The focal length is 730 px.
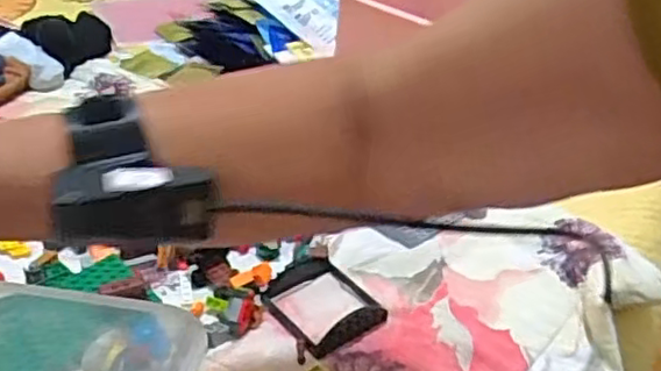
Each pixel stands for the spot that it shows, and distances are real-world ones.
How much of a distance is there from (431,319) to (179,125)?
25.5 cm

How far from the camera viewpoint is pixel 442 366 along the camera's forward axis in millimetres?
488

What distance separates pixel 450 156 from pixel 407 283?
9.65 inches

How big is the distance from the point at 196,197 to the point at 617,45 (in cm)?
18.0

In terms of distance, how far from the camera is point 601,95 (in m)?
0.284

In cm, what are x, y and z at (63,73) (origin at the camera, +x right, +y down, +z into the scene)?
(-32.9, -13.7, 88.1)

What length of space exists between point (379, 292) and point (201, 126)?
0.250 meters

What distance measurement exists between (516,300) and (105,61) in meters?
0.617

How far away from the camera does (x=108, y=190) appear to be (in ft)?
0.992

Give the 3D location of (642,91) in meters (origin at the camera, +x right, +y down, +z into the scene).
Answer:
(0.117, -0.036, 0.280)

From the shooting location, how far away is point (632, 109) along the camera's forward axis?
0.935 ft

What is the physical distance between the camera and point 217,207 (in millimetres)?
327

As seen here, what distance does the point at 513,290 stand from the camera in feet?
1.820

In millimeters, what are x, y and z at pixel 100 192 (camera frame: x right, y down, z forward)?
(-96, 3, 300)

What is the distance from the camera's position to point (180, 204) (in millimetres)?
316

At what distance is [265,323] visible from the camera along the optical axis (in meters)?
0.516

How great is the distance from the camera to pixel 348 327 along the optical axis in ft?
1.640
